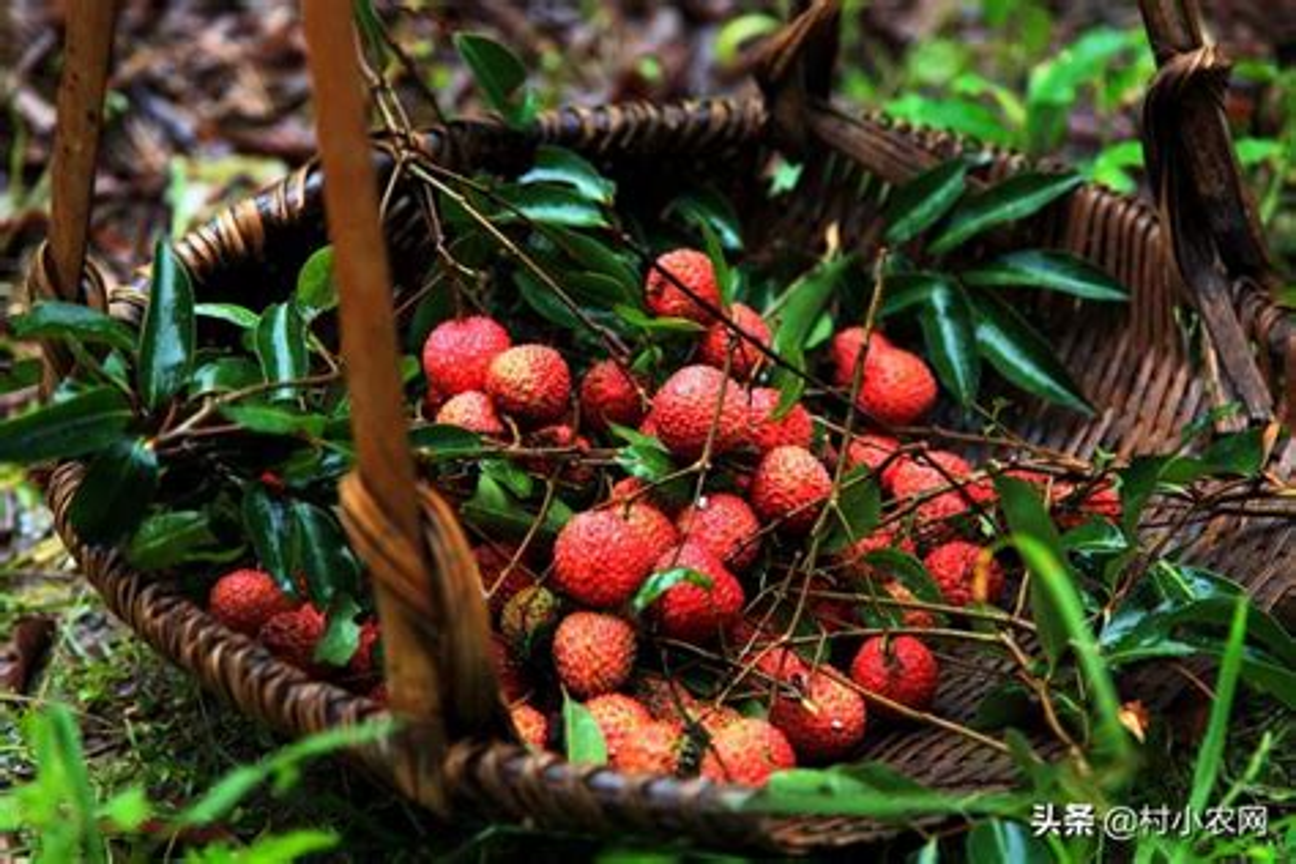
A grasp on the lychee fruit at (608, 553) requires a jaw opening of about 3 centimetres.
To grasp the red lychee at (698, 411), the gripper must open about 3 centimetres.
